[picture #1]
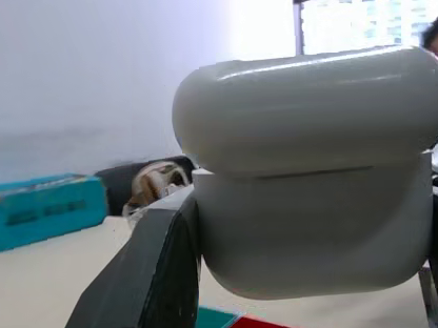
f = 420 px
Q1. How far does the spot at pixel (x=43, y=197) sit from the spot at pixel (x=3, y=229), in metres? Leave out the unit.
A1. 0.087

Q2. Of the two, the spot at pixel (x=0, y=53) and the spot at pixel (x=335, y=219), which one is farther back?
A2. spot at pixel (x=0, y=53)

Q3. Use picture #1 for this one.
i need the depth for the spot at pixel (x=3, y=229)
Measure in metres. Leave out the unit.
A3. 0.777

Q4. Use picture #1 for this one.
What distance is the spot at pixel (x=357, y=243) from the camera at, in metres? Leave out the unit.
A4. 0.084

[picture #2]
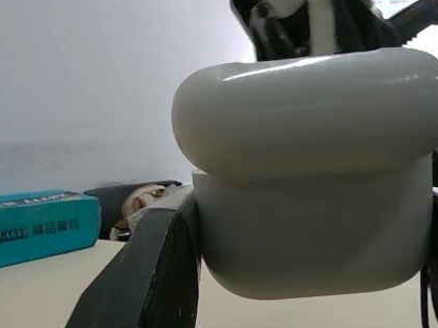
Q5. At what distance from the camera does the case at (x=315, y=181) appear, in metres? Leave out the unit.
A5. 0.081

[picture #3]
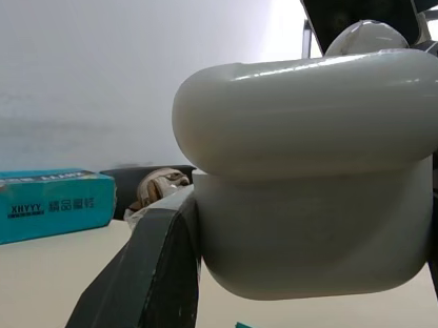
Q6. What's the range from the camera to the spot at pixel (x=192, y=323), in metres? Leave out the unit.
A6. 0.085

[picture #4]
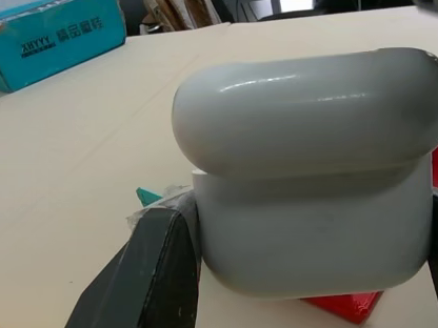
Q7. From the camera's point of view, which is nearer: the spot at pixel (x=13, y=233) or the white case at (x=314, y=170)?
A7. white case at (x=314, y=170)

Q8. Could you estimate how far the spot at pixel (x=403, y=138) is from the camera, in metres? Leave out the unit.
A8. 0.069

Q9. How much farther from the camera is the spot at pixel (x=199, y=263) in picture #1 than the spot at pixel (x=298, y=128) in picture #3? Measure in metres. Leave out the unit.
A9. 0.023

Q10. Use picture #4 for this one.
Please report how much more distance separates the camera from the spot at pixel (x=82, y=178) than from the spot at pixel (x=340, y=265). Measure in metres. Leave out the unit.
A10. 0.281

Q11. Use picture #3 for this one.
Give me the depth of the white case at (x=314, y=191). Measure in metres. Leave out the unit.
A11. 0.082

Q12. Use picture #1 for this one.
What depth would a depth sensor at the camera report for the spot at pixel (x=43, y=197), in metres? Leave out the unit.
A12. 0.822

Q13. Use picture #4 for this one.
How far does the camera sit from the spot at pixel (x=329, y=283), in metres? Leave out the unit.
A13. 0.085

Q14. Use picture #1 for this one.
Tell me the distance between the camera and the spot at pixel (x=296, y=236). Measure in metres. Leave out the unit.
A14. 0.086

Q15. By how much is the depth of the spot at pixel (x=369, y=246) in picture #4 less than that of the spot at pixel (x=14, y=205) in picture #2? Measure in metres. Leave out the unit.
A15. 0.666

